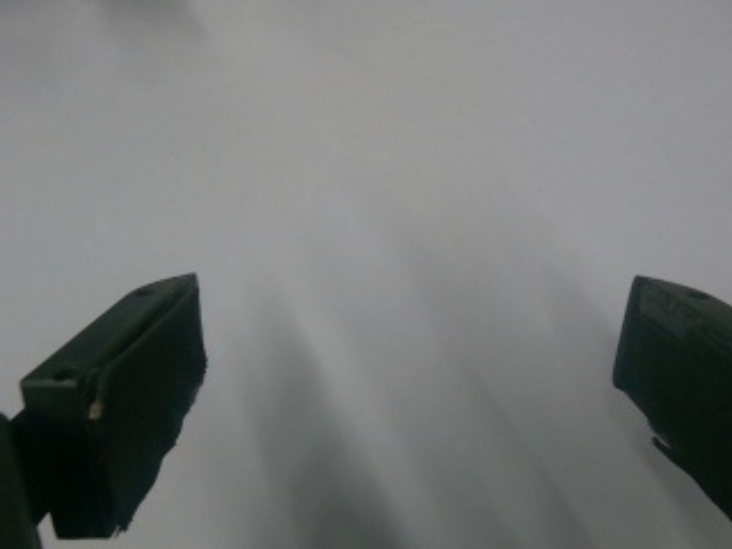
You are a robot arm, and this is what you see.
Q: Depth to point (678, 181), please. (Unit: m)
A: 0.165 m.
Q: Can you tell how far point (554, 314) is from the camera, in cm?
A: 14.2 cm from the camera.
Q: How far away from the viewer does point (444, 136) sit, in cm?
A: It's 18.2 cm away.
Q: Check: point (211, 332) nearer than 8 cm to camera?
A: no
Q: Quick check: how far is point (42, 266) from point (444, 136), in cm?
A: It's about 14.6 cm.
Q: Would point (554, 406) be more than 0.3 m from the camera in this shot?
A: no
